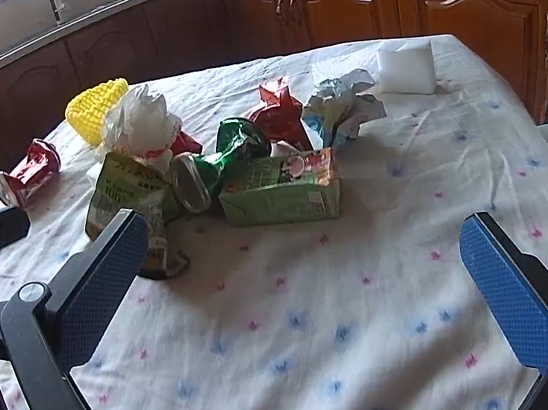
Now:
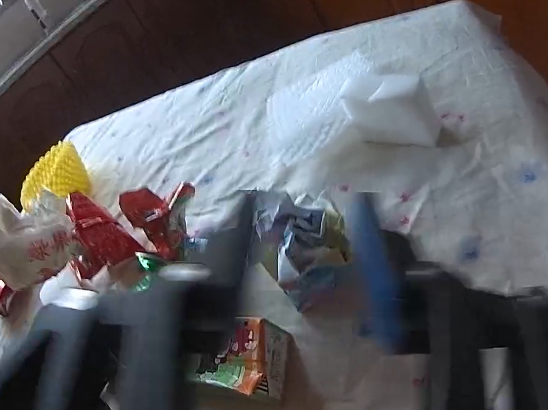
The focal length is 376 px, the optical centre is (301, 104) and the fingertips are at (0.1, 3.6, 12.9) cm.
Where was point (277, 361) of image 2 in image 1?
[334, 186]
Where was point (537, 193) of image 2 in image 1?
[500, 113]
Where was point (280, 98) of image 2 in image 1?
[322, 64]
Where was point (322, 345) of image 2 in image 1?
[365, 181]
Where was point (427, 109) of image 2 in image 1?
[432, 63]
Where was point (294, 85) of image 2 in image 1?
[331, 59]
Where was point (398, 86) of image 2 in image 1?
[417, 44]
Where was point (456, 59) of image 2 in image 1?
[446, 56]
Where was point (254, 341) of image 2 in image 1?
[326, 159]
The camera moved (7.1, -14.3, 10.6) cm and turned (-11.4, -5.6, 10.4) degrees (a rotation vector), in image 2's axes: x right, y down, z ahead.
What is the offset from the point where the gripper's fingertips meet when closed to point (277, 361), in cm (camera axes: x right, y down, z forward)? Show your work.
Same point in image 1: (334, 186)
Lens distortion: too large to triangulate
Depth ≈ 16.8 cm
Right of the camera ≈ -1.3 cm
Down from the camera ≈ 13.9 cm
Offset = (right, down, depth) − fingertips = (-1.3, 13.9, 16.8) − (0.1, 3.6, 12.9) = (-1.4, 10.3, 3.9) cm
Between the fingers? no
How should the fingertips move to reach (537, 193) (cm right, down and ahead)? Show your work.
Same point in image 1: (500, 113)
Lens distortion: too large to triangulate
Depth ≈ 18.7 cm
Right of the camera ≈ 14.1 cm
Down from the camera ≈ 5.3 cm
Offset = (right, down, depth) − fingertips = (14.1, 5.3, 18.7) − (0.1, 3.6, 12.9) = (14.0, 1.7, 5.8) cm
Between the fingers? no
